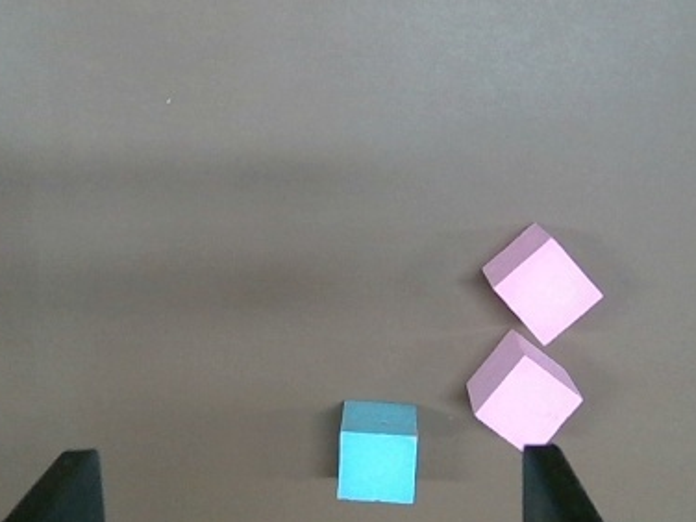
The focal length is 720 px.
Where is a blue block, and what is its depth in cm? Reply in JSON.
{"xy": [380, 432], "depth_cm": 56.8}
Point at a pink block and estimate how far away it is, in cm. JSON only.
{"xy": [535, 276], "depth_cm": 53.8}
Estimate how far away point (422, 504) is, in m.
0.63
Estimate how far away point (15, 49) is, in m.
0.58
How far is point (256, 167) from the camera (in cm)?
58.9
